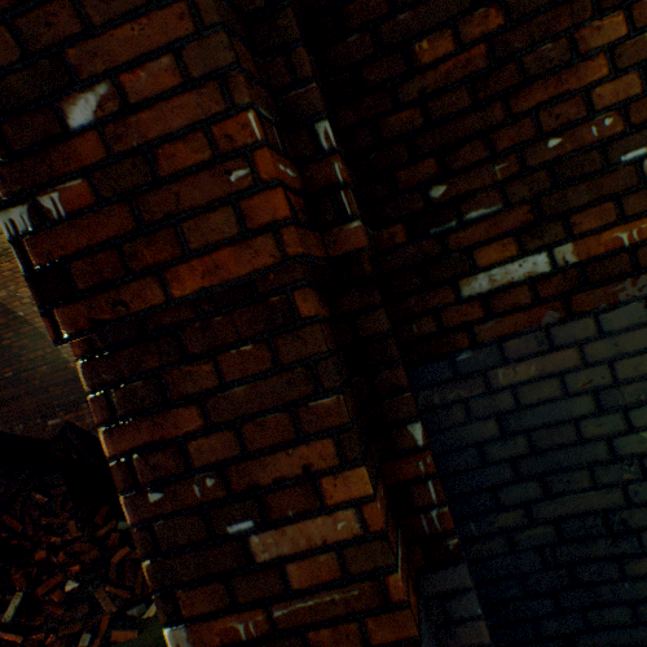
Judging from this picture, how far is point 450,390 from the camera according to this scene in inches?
62.8

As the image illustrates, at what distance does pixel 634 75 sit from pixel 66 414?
8.74 meters

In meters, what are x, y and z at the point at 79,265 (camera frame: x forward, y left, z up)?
(1.11, 0.61, 0.14)

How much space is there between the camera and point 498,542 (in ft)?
5.14

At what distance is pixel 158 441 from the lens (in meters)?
1.12

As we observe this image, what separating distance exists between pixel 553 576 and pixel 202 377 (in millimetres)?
1551

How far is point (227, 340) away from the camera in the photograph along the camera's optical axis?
3.56 feet

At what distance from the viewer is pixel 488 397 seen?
1561 mm

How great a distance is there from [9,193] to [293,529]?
3.57ft

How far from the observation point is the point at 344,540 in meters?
1.02

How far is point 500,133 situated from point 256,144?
0.95m

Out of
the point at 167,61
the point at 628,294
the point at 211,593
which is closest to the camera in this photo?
the point at 167,61

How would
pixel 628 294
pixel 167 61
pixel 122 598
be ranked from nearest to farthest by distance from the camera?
pixel 167 61
pixel 628 294
pixel 122 598

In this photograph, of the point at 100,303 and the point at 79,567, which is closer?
the point at 100,303

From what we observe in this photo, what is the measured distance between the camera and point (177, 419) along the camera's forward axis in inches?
43.7

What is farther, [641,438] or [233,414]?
[641,438]

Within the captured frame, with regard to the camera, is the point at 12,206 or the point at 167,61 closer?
the point at 167,61

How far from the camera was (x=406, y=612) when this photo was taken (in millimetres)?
992

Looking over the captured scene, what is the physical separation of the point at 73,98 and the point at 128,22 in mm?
213

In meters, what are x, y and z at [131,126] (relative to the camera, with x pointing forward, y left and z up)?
(1.03, 0.44, 0.46)

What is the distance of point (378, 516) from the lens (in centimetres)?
101

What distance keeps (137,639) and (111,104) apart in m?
5.67

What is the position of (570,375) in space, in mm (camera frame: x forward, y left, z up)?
(1471, -930, -199)
